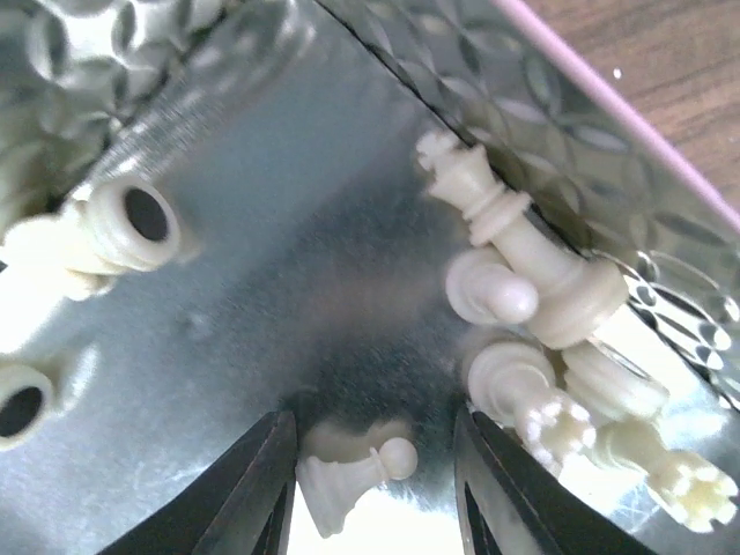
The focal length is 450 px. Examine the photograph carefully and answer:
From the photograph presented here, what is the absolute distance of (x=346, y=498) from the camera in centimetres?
9.5

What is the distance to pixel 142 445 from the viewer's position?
0.10m

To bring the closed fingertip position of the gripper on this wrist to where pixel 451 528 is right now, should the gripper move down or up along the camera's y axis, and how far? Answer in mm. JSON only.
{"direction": "down", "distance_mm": 23}

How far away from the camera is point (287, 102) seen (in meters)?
0.09

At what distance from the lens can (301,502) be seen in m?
0.10

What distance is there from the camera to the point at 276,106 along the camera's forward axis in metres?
0.09

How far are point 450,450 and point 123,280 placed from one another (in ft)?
0.26

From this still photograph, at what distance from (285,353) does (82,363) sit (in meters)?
0.04

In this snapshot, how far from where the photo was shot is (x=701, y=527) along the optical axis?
72 millimetres

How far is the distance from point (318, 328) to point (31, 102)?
62 mm

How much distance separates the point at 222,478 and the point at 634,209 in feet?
0.23

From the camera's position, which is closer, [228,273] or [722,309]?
[722,309]

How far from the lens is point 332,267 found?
9.5cm

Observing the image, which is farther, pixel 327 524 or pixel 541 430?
pixel 327 524

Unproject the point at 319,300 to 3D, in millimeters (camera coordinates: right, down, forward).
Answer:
(-10, 5, 96)

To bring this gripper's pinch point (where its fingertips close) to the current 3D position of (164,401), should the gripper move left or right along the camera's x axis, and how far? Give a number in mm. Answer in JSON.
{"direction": "left", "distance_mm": 45}

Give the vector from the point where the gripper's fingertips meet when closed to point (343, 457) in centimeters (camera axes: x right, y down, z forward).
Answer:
(-0.7, 0.5, 0.4)

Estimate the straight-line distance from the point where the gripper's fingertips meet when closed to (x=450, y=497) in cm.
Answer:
2.3

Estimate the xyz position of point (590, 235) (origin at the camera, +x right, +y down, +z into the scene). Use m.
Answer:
(0.040, -0.008, 0.082)

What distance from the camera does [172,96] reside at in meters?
0.09

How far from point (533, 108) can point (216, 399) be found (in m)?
0.08

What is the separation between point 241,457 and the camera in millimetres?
69

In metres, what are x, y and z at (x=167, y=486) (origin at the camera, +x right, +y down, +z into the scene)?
(-0.044, 0.046, 0.099)

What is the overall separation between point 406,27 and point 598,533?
0.242ft

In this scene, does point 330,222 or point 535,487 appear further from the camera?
point 330,222
